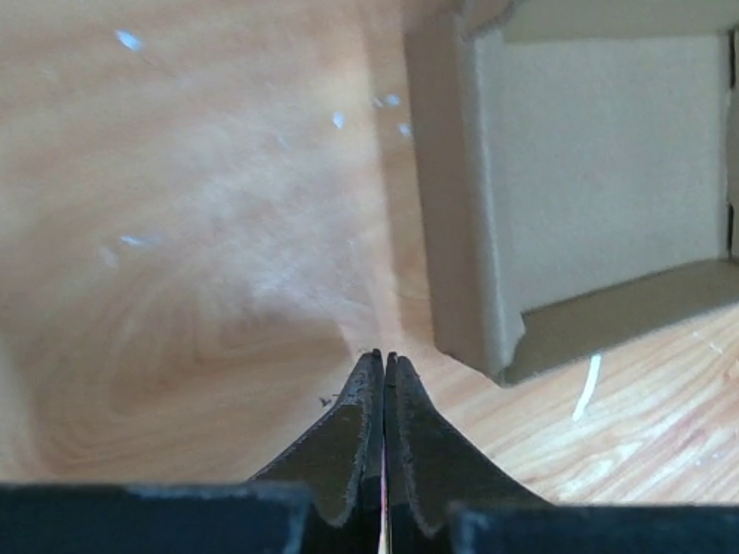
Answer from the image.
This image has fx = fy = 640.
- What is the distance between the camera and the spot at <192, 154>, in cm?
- 14 cm
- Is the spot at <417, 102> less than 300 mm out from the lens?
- Yes
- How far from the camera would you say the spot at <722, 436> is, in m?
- 0.24 m
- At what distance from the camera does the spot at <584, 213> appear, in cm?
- 19 cm
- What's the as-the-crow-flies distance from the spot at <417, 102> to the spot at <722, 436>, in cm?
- 19 cm
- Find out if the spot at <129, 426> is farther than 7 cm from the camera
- Yes
